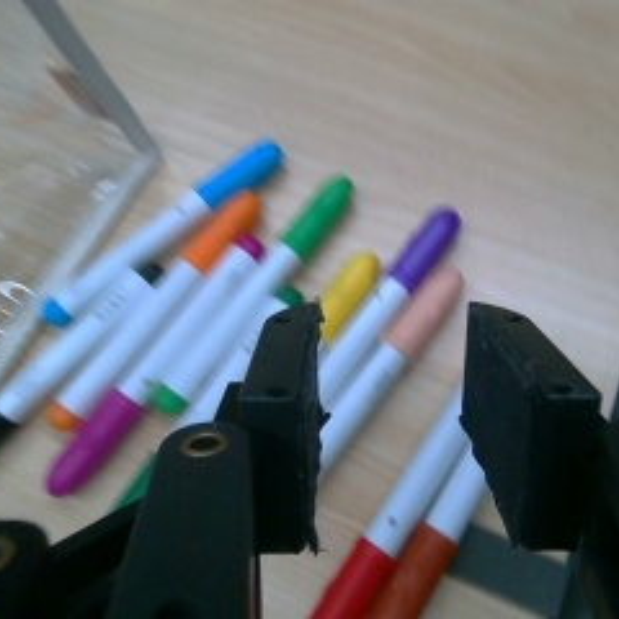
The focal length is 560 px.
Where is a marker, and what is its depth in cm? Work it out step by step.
Location: (243, 174)
Edges: (44, 318), (280, 147)
Apparent span = √((280 - 44)² + (318 - 147)²) = 291 px
Real span ≈ 13.5 cm
Depth = focal length × real span / apparent span = 560 × 13.5 / 291 = 26.0 cm
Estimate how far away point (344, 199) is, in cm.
26.7
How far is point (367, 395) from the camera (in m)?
0.231
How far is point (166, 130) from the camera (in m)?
0.302
